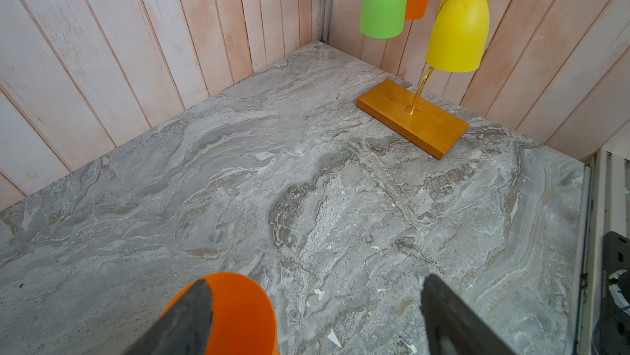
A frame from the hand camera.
Measured against the claw, the orange cup lies left.
